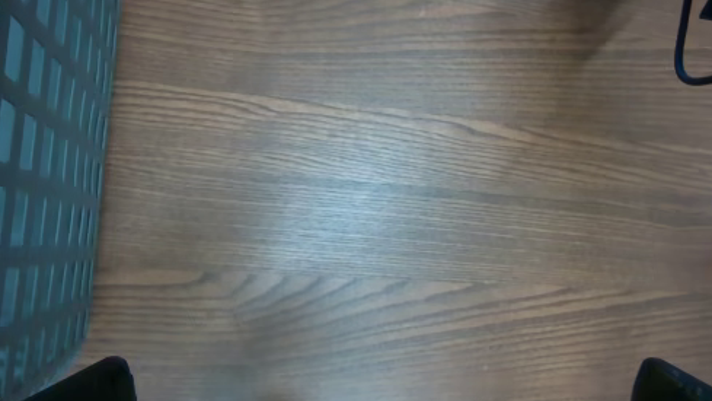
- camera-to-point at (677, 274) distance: 20 in
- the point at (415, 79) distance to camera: 19 in
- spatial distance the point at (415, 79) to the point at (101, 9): 11 in
